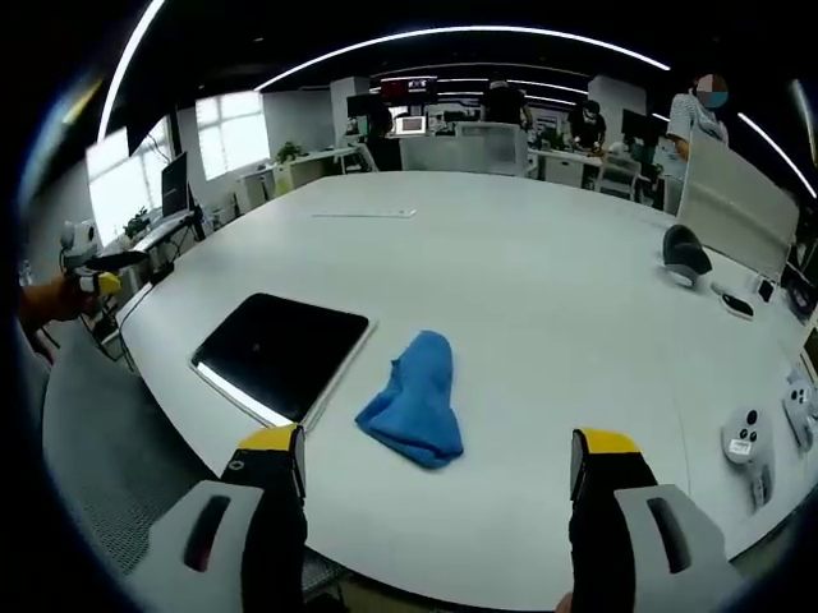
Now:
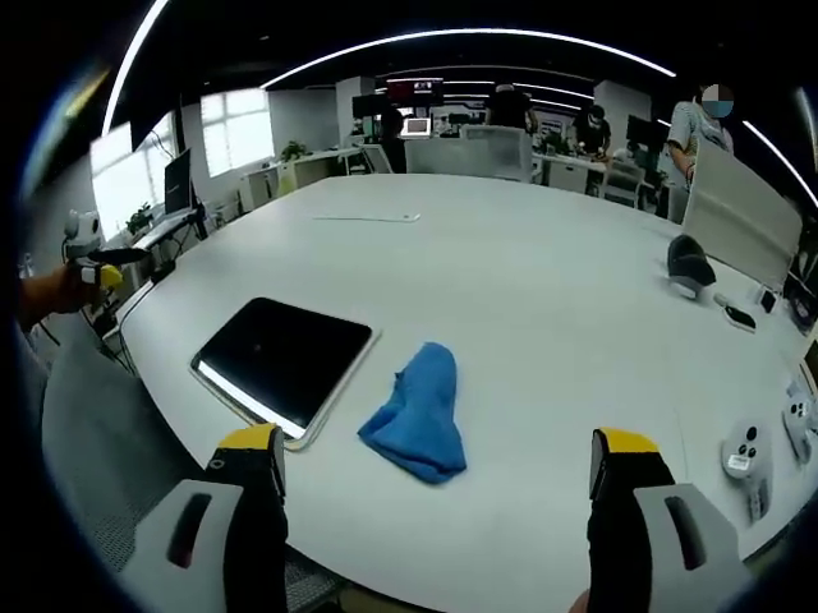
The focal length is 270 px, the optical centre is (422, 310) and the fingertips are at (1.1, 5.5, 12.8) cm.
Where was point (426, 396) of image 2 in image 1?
[421, 382]
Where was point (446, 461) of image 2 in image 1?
[443, 445]
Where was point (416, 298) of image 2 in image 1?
[411, 290]
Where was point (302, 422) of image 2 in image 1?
[300, 410]
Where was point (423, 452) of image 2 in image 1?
[420, 437]
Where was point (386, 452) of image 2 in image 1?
[383, 438]
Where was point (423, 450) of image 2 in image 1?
[420, 434]
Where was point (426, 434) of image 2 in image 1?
[422, 419]
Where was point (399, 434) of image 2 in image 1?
[396, 420]
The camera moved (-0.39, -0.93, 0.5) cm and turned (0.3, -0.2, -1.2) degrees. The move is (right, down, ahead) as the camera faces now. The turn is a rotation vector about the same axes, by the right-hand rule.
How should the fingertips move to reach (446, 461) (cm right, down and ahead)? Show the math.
In image 1: (443, 445)
Lens distortion: too large to triangulate
Depth ≈ 16.9 cm
Right of the camera ≈ 1.7 cm
Down from the camera ≈ 10.7 cm
From the fingertips = (right, down, depth) - fingertips = (1.7, 10.7, 16.9) - (1.1, 5.5, 12.8) = (0.6, 5.2, 4.1) cm
Between the fingers? no
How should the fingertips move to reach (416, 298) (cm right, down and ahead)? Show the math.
In image 1: (411, 290)
Lens distortion: small
Without the rotation = (411, 290) rotated by (-0.3, 0.2, 1.2) degrees = (412, 291)
Shift in y = 291 - 298 = -7 px, too small to triangulate
Depth ≈ 34.8 cm
Right of the camera = (x - centre x) * depth / focal length = (416 - 422) * 34.8 / 270 = -0.8 cm
Down from the camera = (y - centre y) * depth / focal length = (298 - 310) * 34.8 / 270 = -1.5 cm
From the fingertips = (right, down, depth) - fingertips = (-0.8, -1.5, 34.8) - (1.1, 5.5, 12.8) = (-1.9, -7.0, 22.0) cm
Between the fingers? no
